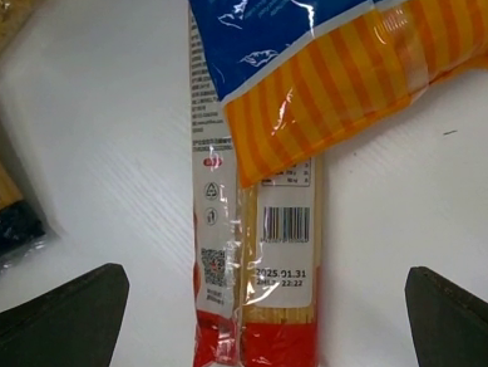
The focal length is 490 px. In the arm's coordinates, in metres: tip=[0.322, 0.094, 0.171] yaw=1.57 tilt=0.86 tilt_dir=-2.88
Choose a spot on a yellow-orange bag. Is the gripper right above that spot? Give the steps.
Yellow-orange bag: at (331, 16)
Going straight down, the gripper lands at: (348, 234)
Offset right in the image ≈ 0.002 m
Offset up in the image ≈ 0.108 m
Image right, in the arm's axes = (cos(yaw), sin(yaw)) = (cos(1.57), sin(1.57)) = (0.001, 1.000)
Image up, in the arm's axes = (-sin(yaw), cos(yaw)) = (-1.000, 0.001)
Move = offset right × image right + offset up × image up = 0.002 × (0.001, 1.000) + 0.108 × (-1.000, 0.001) = (-0.108, 0.002) m
Target = tip + move = (0.322, 0.094) + (-0.108, 0.002) = (0.214, 0.096) m
Length of the move = √((-0.108)² + 0.002²) = 0.108 m
Lined up (within 0.02 m)? 0.108 ≥ 0.02, so no
